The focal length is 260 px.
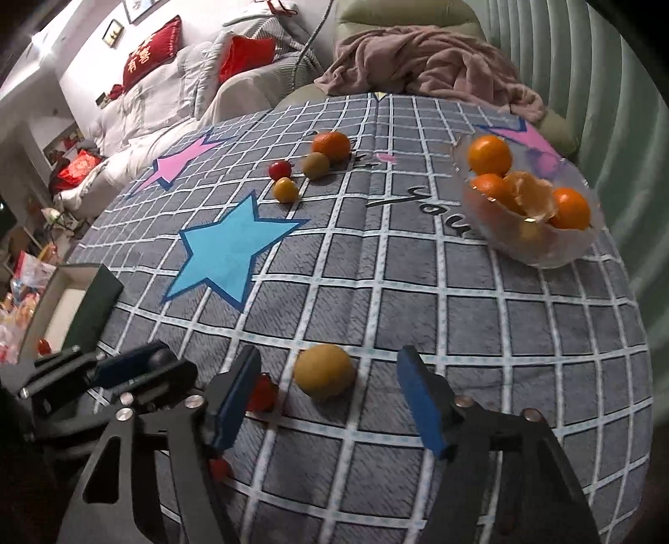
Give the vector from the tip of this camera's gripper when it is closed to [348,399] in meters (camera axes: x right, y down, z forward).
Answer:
(0.009, 0.019, -0.012)

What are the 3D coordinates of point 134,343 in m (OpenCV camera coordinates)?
(-0.154, 0.046, 0.159)

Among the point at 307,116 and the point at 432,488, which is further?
the point at 307,116

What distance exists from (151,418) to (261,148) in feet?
1.11

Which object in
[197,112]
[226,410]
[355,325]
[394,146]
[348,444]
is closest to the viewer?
[226,410]

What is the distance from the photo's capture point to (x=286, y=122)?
1.169 ft

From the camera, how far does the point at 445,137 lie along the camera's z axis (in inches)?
9.98

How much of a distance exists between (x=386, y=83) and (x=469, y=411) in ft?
2.83

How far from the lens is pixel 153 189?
32.9 cm

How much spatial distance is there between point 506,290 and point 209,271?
211 mm

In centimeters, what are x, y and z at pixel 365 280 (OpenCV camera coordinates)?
(2.3, -0.3, 15.5)

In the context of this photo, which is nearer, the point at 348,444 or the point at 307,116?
the point at 348,444

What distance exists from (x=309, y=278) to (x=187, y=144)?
495mm

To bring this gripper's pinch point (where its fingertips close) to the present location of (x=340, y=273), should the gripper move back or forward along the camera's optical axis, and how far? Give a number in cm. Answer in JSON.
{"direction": "forward", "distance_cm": 3.3}

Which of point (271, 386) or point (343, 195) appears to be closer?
point (271, 386)

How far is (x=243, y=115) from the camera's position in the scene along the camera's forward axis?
2.362ft

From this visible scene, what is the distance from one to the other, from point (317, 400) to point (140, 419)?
0.273ft

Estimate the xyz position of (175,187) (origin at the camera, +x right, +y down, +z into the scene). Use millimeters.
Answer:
(-217, -141, 301)

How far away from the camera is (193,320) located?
16.1cm

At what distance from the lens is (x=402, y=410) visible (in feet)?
0.36

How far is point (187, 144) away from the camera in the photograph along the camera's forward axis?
428 mm

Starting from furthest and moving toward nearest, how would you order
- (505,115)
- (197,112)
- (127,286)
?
1. (197,112)
2. (505,115)
3. (127,286)

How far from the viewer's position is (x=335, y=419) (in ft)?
0.37

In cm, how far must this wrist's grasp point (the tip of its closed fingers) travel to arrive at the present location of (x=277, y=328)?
3.8

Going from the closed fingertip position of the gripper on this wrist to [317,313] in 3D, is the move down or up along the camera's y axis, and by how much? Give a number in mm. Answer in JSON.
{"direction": "up", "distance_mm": 21}

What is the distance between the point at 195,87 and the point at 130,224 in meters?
1.04

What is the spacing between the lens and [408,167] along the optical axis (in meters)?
0.22
